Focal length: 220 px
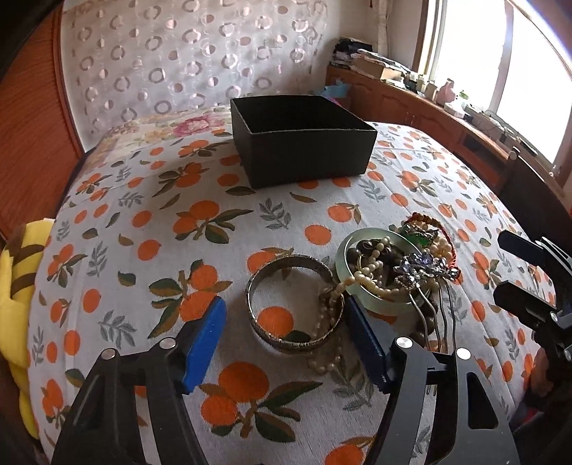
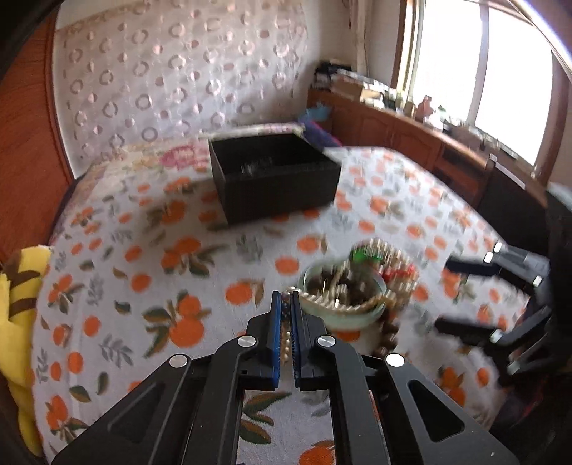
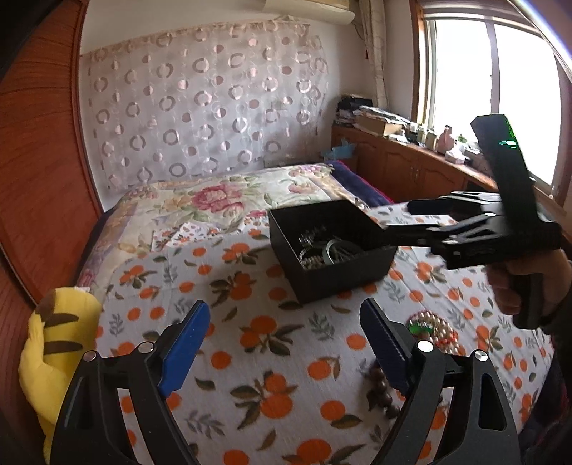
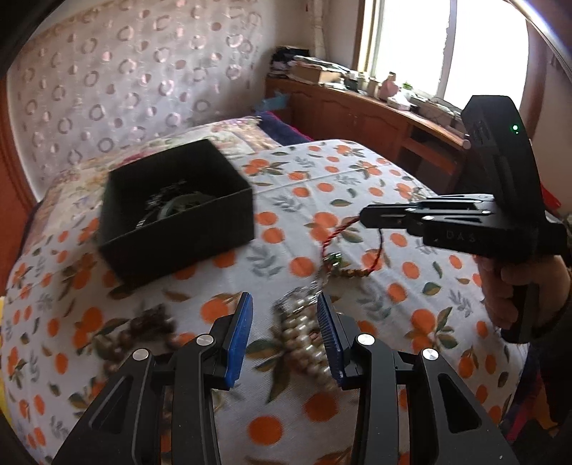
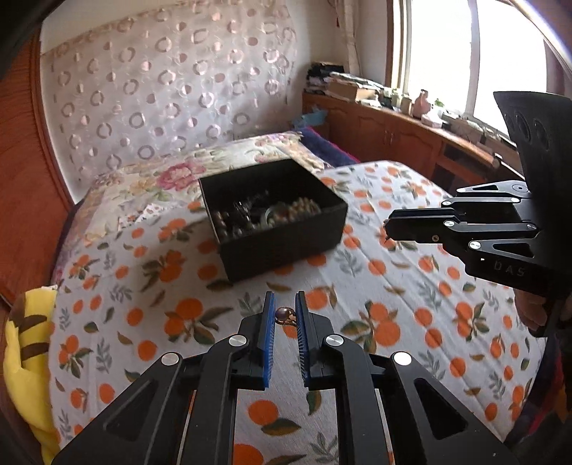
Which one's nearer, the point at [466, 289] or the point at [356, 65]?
point at [466, 289]
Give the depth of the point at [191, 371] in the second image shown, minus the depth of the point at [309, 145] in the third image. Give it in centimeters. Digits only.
-202.5
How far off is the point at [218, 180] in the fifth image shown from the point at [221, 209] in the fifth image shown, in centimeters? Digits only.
4.0
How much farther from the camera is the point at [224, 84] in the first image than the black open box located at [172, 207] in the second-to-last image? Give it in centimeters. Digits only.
133.9
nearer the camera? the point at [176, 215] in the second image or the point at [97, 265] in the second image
point at [97, 265] in the second image
